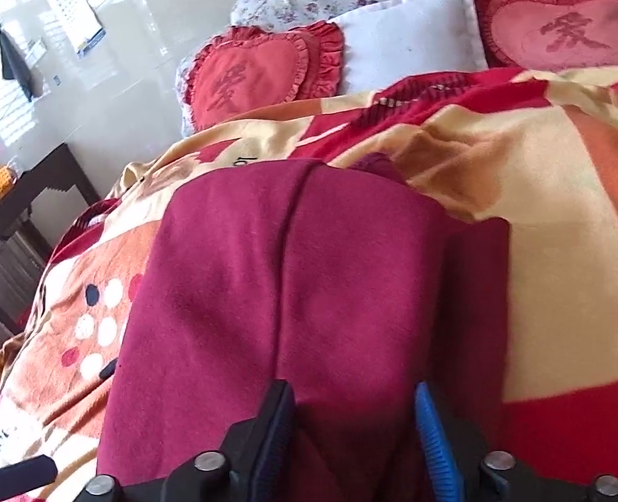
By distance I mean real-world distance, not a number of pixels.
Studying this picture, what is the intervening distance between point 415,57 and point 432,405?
66.3cm

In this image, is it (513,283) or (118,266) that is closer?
(513,283)

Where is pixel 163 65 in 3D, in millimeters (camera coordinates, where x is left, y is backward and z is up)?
(568, -1242, 713)

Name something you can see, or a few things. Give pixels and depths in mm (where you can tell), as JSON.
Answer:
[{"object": "dark side table", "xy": [13, 225]}, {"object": "garment", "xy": [294, 280], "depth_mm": 164}]

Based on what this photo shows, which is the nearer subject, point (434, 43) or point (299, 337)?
point (299, 337)

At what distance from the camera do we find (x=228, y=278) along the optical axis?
186 mm

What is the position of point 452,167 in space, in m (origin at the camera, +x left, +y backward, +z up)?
(-0.088, -0.219, 0.054)

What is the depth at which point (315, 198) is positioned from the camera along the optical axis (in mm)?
175

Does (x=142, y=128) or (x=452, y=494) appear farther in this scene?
(x=142, y=128)

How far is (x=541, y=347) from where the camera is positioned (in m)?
0.140

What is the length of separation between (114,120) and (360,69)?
1.268 meters

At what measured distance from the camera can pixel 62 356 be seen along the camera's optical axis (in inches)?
13.90

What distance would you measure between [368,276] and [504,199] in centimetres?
11.1

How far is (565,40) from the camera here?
0.493 m

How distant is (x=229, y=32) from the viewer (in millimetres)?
849

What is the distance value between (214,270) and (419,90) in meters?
0.322

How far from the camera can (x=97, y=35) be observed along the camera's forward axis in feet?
3.848

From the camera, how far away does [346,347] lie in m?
0.139
